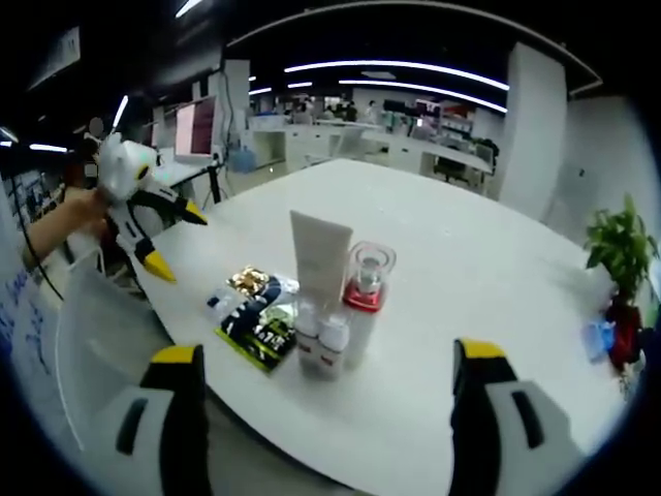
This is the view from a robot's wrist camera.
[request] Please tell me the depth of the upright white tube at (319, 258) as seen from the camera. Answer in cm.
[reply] 19.3
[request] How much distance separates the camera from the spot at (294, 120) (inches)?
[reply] 180.4
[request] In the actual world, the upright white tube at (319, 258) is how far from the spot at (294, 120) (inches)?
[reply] 213.4
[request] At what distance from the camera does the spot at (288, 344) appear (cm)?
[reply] 27.2
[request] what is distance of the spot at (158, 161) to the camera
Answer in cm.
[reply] 116.2
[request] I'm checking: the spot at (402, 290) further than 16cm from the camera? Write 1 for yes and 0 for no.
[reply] 1
